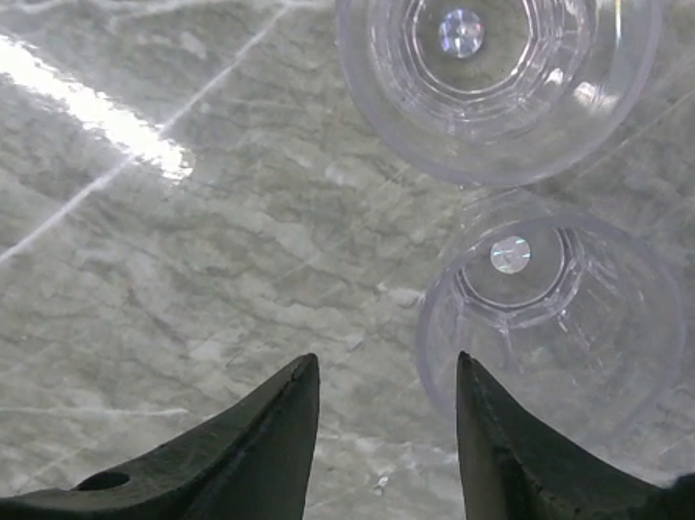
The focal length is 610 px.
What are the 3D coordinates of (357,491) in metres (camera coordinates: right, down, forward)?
(0.004, 0.095, 0.248)

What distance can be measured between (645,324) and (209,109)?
167mm

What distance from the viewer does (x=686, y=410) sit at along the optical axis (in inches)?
8.66

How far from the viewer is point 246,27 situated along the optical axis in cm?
19.4

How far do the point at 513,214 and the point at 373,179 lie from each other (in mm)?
48

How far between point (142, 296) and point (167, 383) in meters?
0.04

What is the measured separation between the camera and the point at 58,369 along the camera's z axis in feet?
0.80

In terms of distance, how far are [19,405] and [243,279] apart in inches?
4.31

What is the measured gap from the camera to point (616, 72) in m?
0.18

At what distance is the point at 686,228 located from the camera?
197 millimetres

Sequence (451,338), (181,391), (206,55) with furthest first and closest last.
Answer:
(181,391) > (451,338) > (206,55)

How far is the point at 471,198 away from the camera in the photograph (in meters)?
0.20

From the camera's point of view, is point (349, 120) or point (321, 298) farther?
point (321, 298)

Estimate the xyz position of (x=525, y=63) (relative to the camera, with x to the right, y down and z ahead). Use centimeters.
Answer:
(5.5, -6.0, 18.7)

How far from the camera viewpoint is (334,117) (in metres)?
0.20

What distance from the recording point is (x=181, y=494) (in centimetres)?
6.9

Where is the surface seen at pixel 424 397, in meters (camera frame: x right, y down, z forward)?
(0.029, 0.053, 0.230)

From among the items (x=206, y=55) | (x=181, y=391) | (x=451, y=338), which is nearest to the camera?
(x=206, y=55)

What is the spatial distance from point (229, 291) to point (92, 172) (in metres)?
0.06

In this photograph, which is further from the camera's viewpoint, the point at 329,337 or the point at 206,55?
the point at 329,337

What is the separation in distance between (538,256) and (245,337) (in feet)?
0.36

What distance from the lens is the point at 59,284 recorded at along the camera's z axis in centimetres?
23.0
